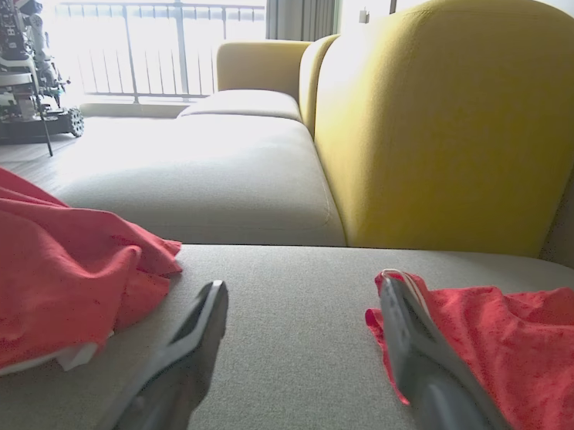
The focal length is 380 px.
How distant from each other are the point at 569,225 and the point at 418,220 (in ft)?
0.701

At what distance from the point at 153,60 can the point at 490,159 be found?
11.531ft

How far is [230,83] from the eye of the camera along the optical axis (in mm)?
2642

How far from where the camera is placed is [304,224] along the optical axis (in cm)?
65.6

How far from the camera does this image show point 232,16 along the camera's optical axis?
3.324 m

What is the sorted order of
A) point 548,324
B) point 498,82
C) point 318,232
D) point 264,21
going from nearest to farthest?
point 548,324 < point 498,82 < point 318,232 < point 264,21

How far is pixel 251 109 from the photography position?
5.533ft

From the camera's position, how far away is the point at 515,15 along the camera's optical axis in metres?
0.479

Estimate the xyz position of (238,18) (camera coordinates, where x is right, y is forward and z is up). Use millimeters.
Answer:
(-405, 3330, 1676)

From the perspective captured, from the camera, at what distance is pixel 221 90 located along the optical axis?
8.784 ft

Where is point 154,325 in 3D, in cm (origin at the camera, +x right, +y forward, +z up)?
(-10.7, 31.2, -9.0)

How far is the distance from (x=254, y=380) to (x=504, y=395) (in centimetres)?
15.9

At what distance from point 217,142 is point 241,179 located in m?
0.315

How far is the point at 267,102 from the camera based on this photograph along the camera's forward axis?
1.908 m

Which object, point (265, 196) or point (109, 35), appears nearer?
point (265, 196)

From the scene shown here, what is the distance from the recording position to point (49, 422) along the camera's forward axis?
0.229 metres

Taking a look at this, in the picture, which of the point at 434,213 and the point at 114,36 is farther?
the point at 114,36

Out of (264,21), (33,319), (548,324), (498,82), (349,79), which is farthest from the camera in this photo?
(264,21)

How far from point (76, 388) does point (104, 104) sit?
3654 mm

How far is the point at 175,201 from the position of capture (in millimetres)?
665

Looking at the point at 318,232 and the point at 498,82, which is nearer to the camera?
the point at 498,82

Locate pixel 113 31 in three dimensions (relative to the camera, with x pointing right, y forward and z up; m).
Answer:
(-1.485, 3.366, 1.574)

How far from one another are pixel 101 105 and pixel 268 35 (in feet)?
5.165
